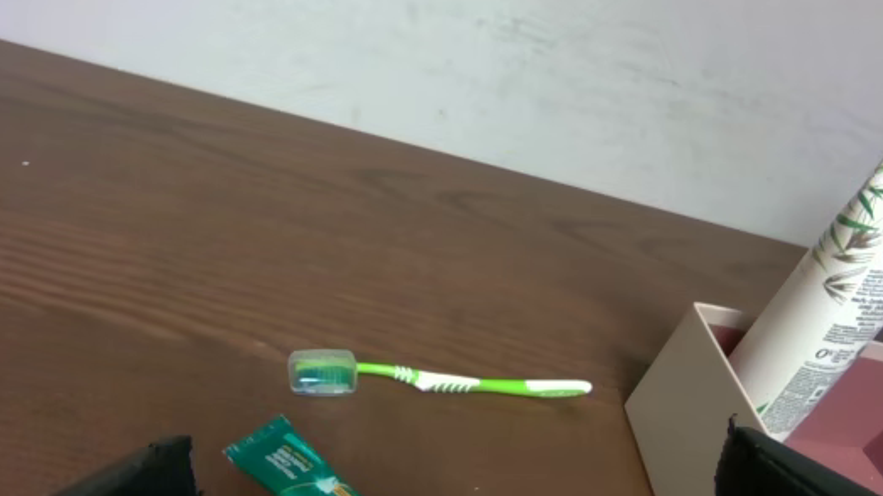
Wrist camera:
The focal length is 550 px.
Q: Does the red-green toothpaste tube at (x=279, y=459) lie closer than 20 inches to the tips of the claw? (Y/N)
A: Y
Q: How far left or right of the fingertips is the green toothbrush? Reply in plain English.
A: The side offset from the fingertips to the green toothbrush works out to 2.7 inches left.
Q: Find the distance between the green toothbrush and the camera. Reply in plain English.
A: The green toothbrush sits 12.1 inches from the camera.
